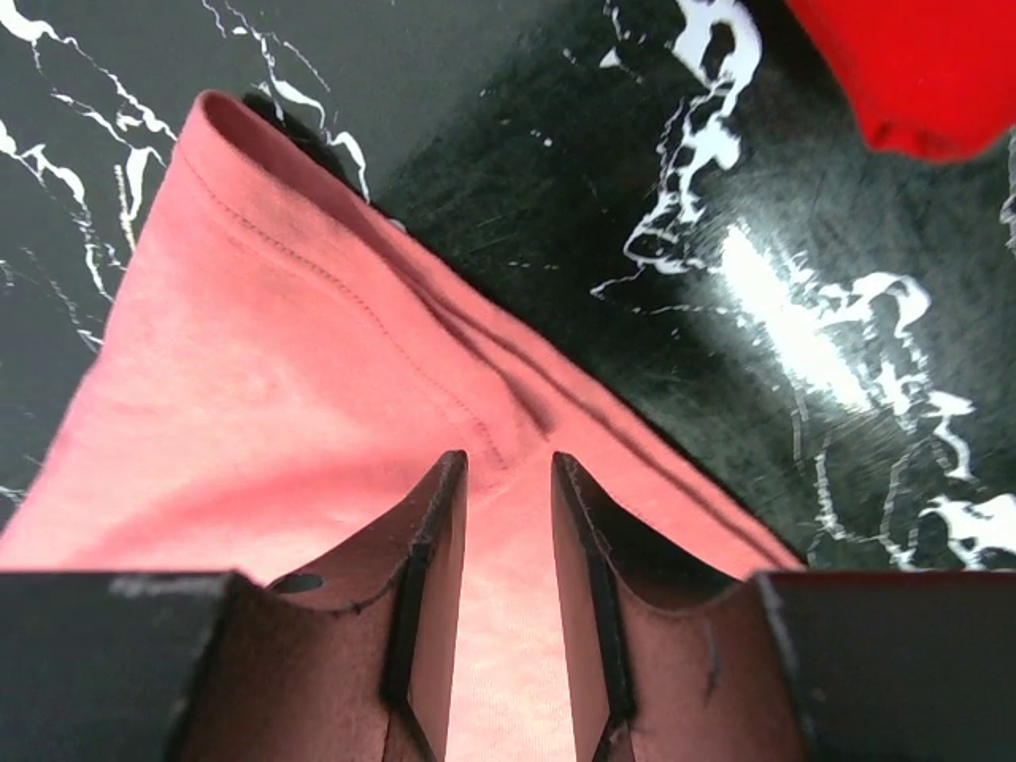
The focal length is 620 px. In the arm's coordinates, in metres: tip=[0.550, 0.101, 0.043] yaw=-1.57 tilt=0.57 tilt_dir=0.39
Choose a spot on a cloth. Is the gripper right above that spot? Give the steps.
Cloth: pixel (297, 357)
Where the gripper would land: (531, 425)
Error right in the picture ≈ -0.067 m
Error up in the picture ≈ 0.018 m
Picture right, in the arm's axes = (cos(yaw), sin(yaw)) = (cos(-1.57), sin(-1.57)) = (0.001, -1.000)
Picture up, in the arm's axes = (-sin(yaw), cos(yaw)) = (1.000, 0.001)
Move = error right · picture right + error up · picture up = -0.067 · (0.001, -1.000) + 0.018 · (1.000, 0.001) = (0.018, 0.067) m
Target = tip + move = (0.550, 0.101) + (0.018, 0.067) = (0.568, 0.168) m
Distance to move = √(0.018² + 0.067²) = 0.069 m
Lined up (within 0.02 m)? 0.069 ≥ 0.02, so no
